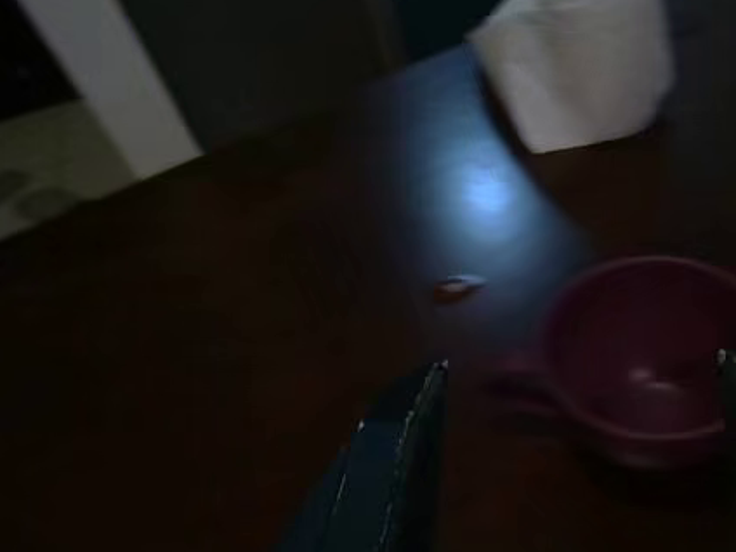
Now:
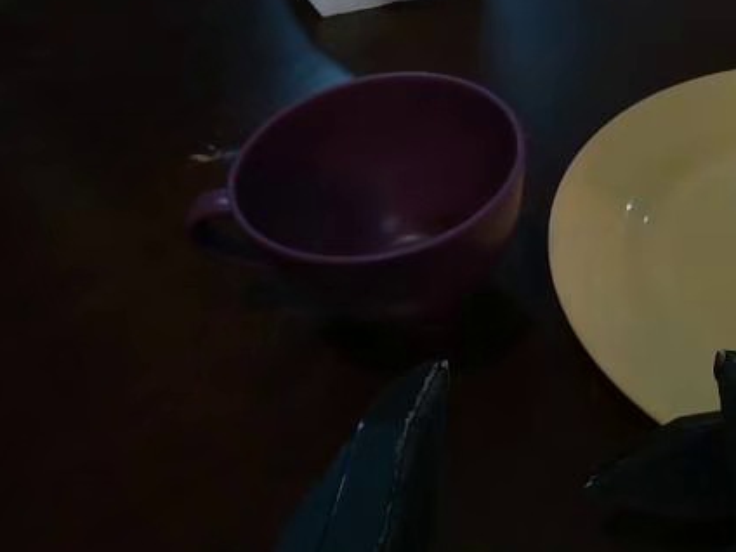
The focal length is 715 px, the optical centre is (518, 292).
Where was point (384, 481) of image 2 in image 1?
on the gripper
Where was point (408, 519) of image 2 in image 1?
on the gripper
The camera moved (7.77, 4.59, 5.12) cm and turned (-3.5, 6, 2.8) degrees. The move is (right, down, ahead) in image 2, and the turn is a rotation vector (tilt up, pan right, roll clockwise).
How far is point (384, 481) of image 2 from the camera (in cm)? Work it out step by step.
Match in image 1: it moves with the camera, so can't triangulate
Depth by eye ≈ 7.8 cm
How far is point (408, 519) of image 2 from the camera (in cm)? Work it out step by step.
Match in image 1: it moves with the camera, so can't triangulate
Depth by eye ≈ 8.0 cm
